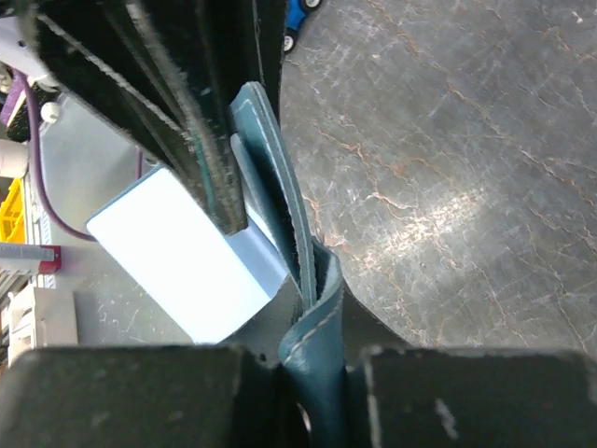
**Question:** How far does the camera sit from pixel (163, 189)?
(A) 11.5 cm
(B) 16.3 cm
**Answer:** (B) 16.3 cm

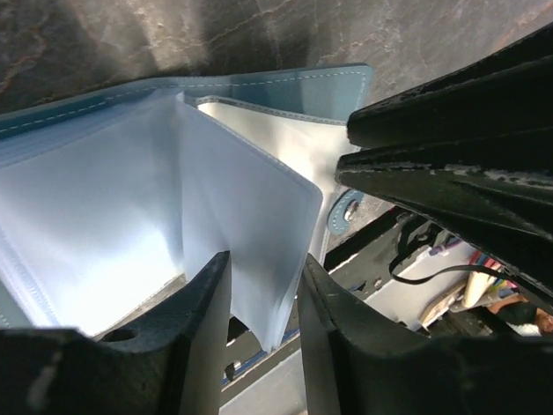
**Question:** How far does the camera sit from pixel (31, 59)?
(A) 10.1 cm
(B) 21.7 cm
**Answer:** (A) 10.1 cm

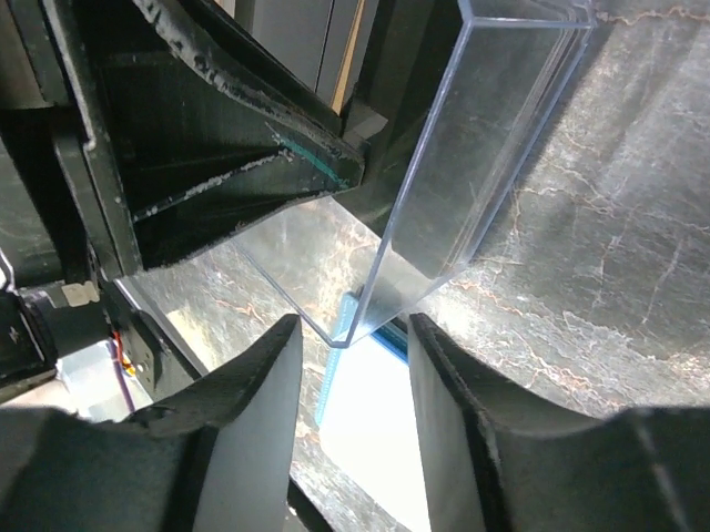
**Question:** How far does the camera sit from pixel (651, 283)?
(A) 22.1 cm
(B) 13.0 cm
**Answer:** (B) 13.0 cm

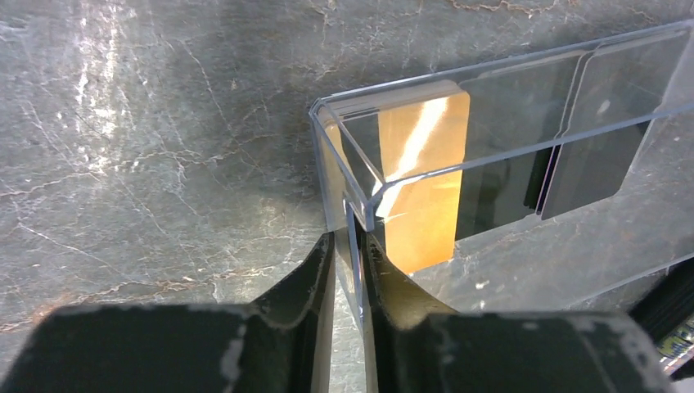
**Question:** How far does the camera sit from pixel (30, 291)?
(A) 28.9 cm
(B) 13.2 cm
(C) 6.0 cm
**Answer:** (B) 13.2 cm

